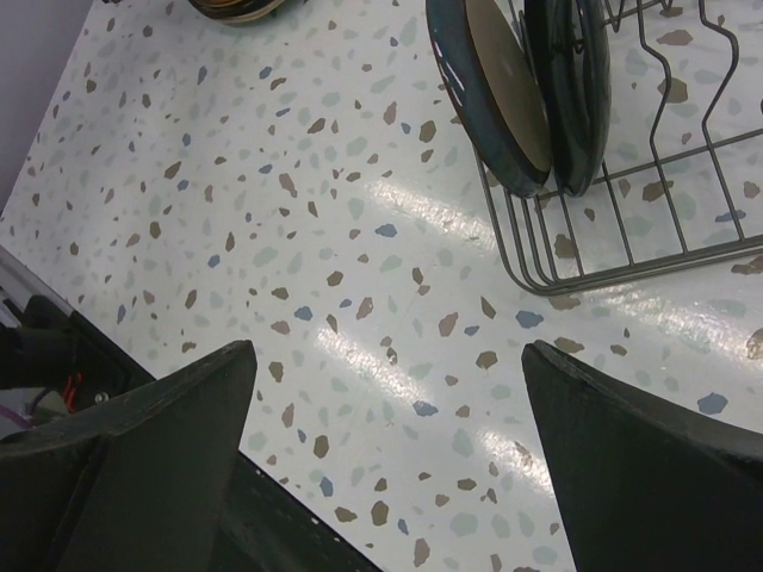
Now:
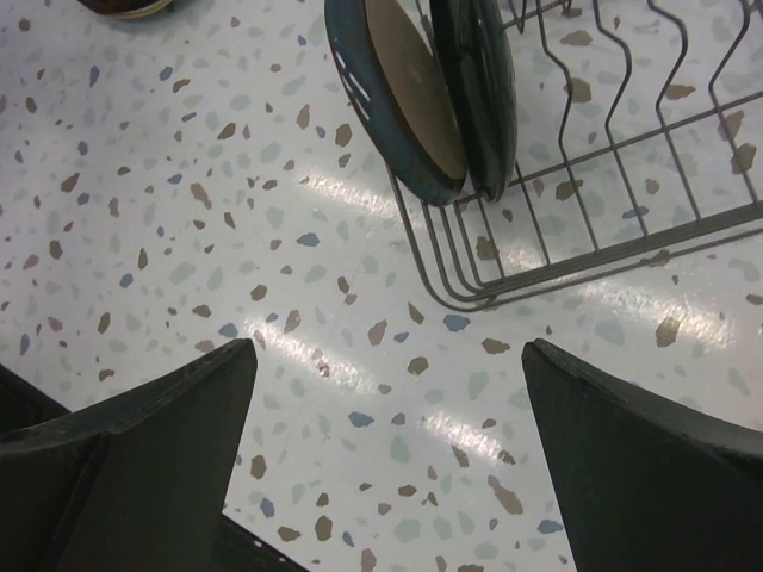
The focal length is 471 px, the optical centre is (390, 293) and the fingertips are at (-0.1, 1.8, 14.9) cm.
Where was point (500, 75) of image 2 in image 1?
[598, 68]
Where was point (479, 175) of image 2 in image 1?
[563, 172]
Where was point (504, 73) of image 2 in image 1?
[602, 66]
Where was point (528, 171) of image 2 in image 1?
[615, 169]
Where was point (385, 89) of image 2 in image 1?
[480, 77]
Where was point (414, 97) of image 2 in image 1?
[506, 88]
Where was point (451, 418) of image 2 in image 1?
[517, 415]
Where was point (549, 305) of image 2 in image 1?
[629, 307]
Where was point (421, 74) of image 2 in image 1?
[513, 69]
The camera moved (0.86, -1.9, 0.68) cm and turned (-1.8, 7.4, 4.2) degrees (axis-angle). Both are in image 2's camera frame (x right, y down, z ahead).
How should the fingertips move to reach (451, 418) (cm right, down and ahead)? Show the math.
In image 1: (517, 415)
Lens distortion: small
Without the rotation = (517, 415) rotated by (1.8, -7.4, -4.2) degrees = (461, 389)
Disparity in y = 389 - 418 = -29 px
Pixels from centre = 389 - 293 = 96 px
Depth = (focal length × move down - pixels from centre × move ahead) / disparity = (471 × (-1.9) - 96 × 0.68) / (-29) = (-894.9 - 65.28) / (-29) = -960.18 / (-29) = 33.1 cm
Right of the camera = (x - centre x) × depth / focal length = (451 - 390) × 33.1 / 471 = 4.3 cm
Down from the camera = (y - centre y) × depth / focal length = (418 - 293) × 33.1 / 471 = 8.8 cm
From the fingertips = (right, down, depth) - fingertips = (4.3, 8.8, 33.1) - (-0.1, 1.8, 14.9) = (4.4, 7.0, 18.2) cm
Between the fingers? no
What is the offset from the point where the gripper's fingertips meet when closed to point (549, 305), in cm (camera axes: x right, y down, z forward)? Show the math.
In image 1: (629, 307)
Lens distortion: small
Without the rotation = (629, 307) rotated by (1.8, -7.4, -4.2) degrees = (557, 277)
Disparity in y = 277 - 305 = -28 px
Pixels from centre = 277 - 293 = -16 px
Depth = (focal length × move down - pixels from centre × move ahead) / disparity = (471 × (-1.9) - (-16) × 0.68) / (-28) = (-894.9 - (-10.88)) / (-28) = -884.02 / (-28) = 31.6 cm
Right of the camera = (x - centre x) × depth / focal length = (549 - 390) × 31.6 / 471 = 10.7 cm
Down from the camera = (y - centre y) × depth / focal length = (305 - 293) × 31.6 / 471 = 0.8 cm
From the fingertips = (right, down, depth) - fingertips = (10.7, 0.8, 31.6) - (-0.1, 1.8, 14.9) = (10.8, -1.0, 16.7) cm
Between the fingers? no
